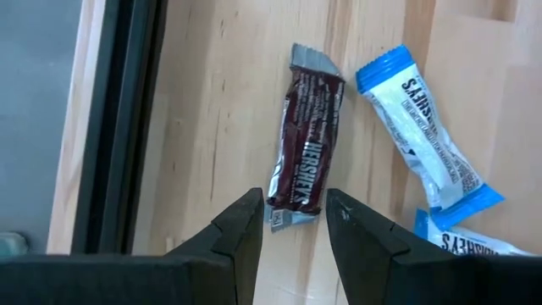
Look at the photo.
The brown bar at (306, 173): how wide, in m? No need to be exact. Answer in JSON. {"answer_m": 0.03}
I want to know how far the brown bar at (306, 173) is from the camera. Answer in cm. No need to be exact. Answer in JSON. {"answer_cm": 13}
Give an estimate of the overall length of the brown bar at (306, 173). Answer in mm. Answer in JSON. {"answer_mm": 87}
